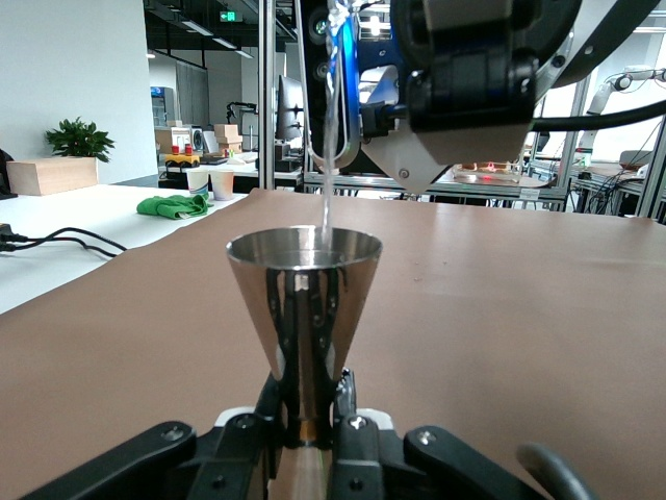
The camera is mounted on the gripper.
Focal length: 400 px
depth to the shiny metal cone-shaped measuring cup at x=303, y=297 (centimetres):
9.9
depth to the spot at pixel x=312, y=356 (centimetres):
10.9
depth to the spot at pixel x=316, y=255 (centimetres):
13.4
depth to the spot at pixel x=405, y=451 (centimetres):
11.1
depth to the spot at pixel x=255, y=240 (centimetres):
12.8
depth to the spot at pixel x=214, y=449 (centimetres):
10.3
